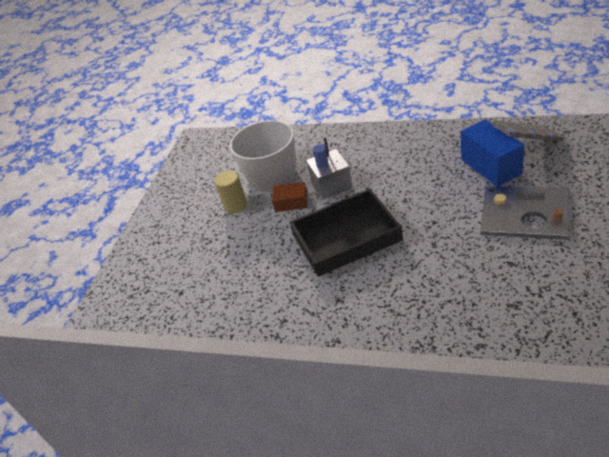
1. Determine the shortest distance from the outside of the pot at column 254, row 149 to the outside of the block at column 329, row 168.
3 cm
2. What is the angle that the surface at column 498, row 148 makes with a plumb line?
90°
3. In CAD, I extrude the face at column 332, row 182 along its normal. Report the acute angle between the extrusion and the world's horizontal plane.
0°
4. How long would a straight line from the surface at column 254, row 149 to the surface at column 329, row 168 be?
20 cm
